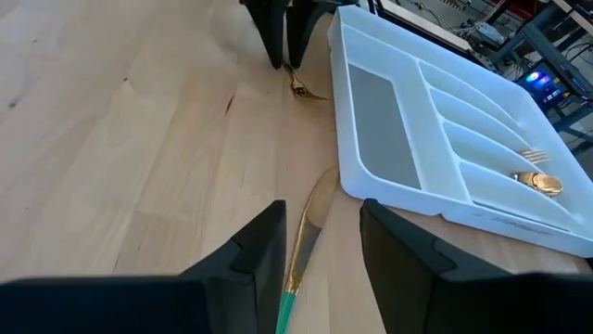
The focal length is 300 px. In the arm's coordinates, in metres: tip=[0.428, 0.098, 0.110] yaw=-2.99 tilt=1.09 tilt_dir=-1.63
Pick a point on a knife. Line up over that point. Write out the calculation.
Knife: at (320, 199)
Going straight down, the gripper lands at: (241, 305)
Offset right in the image ~ 0.061 m
Offset up in the image ~ 0.096 m
Image right, in the arm's axes = (cos(yaw), sin(yaw)) = (cos(-2.99), sin(-2.99)) = (-0.989, -0.151)
Image up, in the arm's axes = (-sin(yaw), cos(yaw)) = (0.151, -0.989)
Move = offset right * image right + offset up * image up = 0.061 * (-0.989, -0.151) + 0.096 * (0.151, -0.989) = (-0.046, -0.104) m
New position = tip + move = (0.428, 0.098) + (-0.046, -0.104) = (0.382, -0.006) m
Distance to move = sqrt((-0.046)**2 + (-0.104)**2) = 0.114 m
Already lined up (within 0.02 m)? 0.114 >= 0.02, so no
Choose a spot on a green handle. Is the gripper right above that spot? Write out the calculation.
Green handle: at (287, 301)
Going straight down, the gripper lands at: (241, 305)
Offset right in the image ~ 0.032 m
Offset up in the image ~ 0.005 m
Image right, in the arm's axes = (cos(yaw), sin(yaw)) = (cos(-2.99), sin(-2.99)) = (-0.989, -0.151)
Image up, in the arm's axes = (-sin(yaw), cos(yaw)) = (0.151, -0.989)
Move = offset right * image right + offset up * image up = 0.032 * (-0.989, -0.151) + 0.005 * (0.151, -0.989) = (-0.031, -0.010) m
New position = tip + move = (0.428, 0.098) + (-0.031, -0.010) = (0.397, 0.088) m
Distance to move = sqrt((-0.031)**2 + (-0.010)**2) = 0.033 m
Lined up (within 0.02 m)? 0.033 >= 0.02, so no
